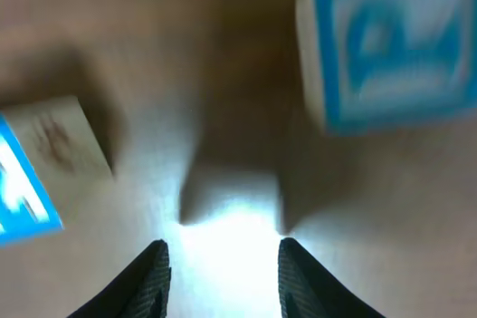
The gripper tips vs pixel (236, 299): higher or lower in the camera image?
Higher

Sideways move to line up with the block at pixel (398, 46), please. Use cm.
Right: 3.3 centimetres

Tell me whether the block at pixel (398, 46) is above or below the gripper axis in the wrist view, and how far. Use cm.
Up: 6.7 centimetres

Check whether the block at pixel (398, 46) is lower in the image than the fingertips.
No

